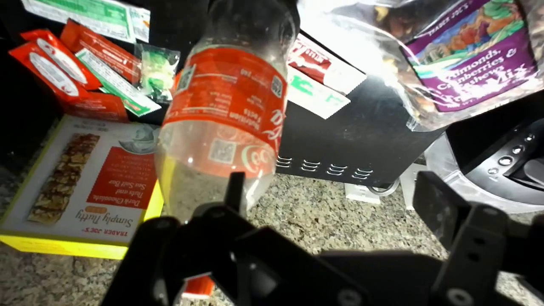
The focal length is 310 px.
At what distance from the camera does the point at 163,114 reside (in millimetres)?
382

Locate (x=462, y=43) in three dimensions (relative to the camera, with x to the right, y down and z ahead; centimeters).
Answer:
(13.4, -7.9, 22.2)

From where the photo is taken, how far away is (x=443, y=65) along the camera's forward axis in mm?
233

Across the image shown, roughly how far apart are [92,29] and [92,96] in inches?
3.80

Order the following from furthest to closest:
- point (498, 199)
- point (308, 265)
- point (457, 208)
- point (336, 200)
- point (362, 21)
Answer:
1. point (336, 200)
2. point (498, 199)
3. point (362, 21)
4. point (457, 208)
5. point (308, 265)

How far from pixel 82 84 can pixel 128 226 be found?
6.56 inches

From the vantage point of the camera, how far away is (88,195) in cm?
33.4

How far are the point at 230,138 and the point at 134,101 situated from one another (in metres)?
0.259

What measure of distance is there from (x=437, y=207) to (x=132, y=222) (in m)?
0.290

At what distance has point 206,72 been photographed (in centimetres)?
16.7

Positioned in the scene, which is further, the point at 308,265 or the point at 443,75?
the point at 443,75

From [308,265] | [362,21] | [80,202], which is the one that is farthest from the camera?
[80,202]

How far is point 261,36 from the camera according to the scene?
194mm

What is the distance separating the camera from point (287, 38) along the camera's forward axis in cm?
21.9

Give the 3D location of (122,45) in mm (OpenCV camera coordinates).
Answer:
(-148, -106, 303)

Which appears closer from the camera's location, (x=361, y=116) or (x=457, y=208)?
(x=457, y=208)

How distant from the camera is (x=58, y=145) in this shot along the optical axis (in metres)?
0.364

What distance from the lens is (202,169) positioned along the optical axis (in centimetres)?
15.2

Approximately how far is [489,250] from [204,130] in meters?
0.122

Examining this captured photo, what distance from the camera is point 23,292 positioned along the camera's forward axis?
0.384 meters

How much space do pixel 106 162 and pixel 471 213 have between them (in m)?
0.361

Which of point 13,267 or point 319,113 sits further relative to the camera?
point 13,267

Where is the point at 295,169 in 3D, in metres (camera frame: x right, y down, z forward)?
(0.032, 0.023, 0.467)
